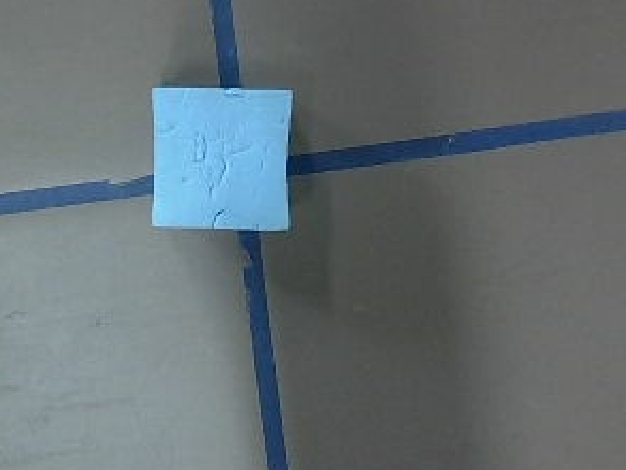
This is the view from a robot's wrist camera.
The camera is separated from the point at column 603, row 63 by 49.0 cm.
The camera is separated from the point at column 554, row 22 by 48.4 cm.
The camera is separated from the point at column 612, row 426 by 51.6 cm.
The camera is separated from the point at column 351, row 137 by 48.2 cm.
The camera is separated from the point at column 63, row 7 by 45.7 cm.
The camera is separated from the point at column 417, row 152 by 48.6 cm.
